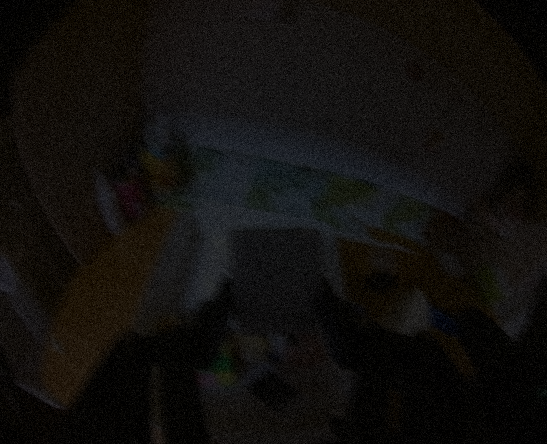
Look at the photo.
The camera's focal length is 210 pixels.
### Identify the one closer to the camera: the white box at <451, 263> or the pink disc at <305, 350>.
the pink disc

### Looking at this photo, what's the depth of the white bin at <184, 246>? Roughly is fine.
320 millimetres

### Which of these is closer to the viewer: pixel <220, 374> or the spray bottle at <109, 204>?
pixel <220, 374>

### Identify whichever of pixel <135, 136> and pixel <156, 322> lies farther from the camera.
pixel <135, 136>

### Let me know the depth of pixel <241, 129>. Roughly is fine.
385 millimetres

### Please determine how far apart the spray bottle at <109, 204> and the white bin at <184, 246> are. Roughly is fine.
161 millimetres

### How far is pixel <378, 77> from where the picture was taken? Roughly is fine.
279 millimetres

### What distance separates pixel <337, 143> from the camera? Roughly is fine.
391 millimetres

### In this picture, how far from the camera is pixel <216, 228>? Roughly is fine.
353 millimetres

